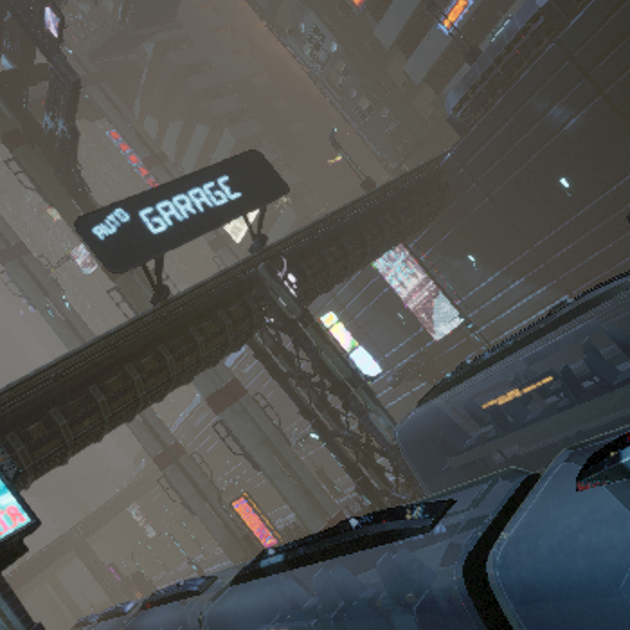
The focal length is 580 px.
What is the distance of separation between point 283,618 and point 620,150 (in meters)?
23.7

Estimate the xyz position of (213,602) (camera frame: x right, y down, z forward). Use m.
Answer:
(-2.27, 6.45, 11.95)

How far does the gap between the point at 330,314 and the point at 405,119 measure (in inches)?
985

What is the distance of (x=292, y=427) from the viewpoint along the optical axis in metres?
47.8

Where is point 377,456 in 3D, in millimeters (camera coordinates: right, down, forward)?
(4556, 10780, 42882)

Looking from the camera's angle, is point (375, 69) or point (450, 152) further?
point (375, 69)

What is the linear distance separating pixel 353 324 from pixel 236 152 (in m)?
26.1

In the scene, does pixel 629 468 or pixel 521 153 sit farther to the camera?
pixel 521 153

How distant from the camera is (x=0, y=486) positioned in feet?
22.4

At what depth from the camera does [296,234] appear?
74.7 ft

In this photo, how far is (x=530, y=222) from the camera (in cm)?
2925

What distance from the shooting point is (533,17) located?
2633 centimetres

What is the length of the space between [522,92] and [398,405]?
64.6ft

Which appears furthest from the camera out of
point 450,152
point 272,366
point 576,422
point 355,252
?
point 450,152

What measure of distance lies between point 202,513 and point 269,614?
26.4 metres

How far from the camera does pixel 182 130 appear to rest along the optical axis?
59.2 m

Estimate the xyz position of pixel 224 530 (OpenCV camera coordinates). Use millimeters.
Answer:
(-6138, 14557, 36720)

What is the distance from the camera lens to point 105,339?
55.0 feet

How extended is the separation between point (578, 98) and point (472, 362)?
1691cm

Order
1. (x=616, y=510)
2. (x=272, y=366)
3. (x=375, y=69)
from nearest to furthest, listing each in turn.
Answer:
(x=616, y=510)
(x=272, y=366)
(x=375, y=69)

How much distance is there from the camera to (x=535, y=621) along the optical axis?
5181 millimetres

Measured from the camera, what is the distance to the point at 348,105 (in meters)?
45.7

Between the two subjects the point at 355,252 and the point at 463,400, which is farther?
the point at 463,400
